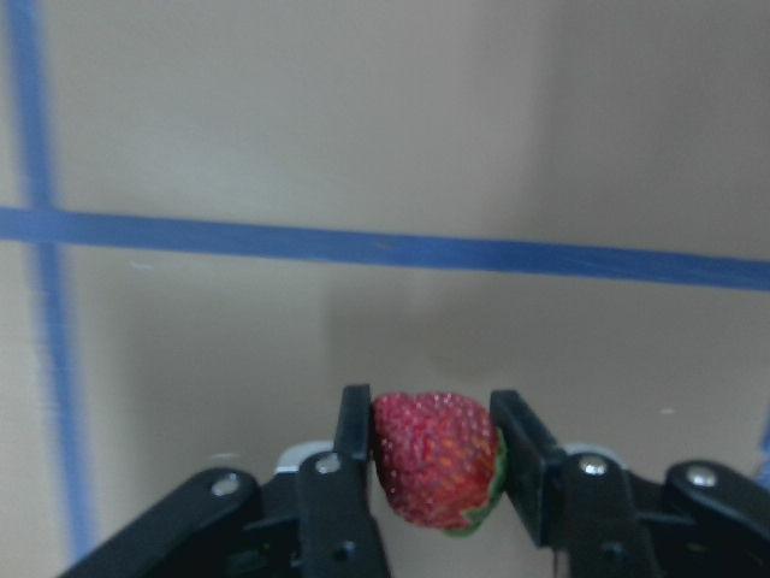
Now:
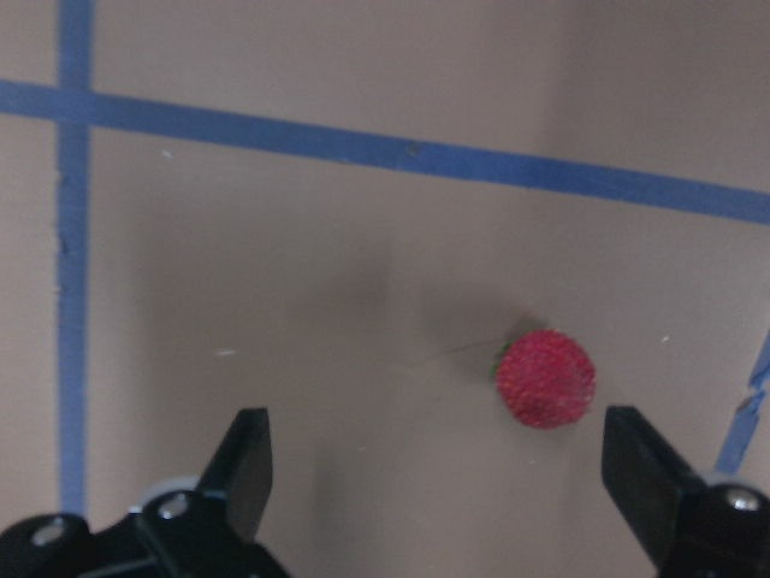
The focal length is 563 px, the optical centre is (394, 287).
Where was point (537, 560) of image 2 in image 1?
out of view
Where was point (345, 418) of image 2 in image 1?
hidden
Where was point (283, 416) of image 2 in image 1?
hidden
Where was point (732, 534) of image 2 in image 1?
on the gripper
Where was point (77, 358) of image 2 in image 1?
out of view
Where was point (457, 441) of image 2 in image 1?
hidden
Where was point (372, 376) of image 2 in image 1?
hidden
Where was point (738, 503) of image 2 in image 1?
on the gripper
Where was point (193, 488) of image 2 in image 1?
on the gripper
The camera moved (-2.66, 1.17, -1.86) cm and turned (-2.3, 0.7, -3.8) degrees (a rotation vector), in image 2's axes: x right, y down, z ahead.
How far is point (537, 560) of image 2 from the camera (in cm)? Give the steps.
In image 1: out of view, so can't triangulate
Depth ~ 22.4 cm
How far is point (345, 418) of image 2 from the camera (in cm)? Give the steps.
In image 1: hidden, so can't triangulate
Depth ~ 20.1 cm
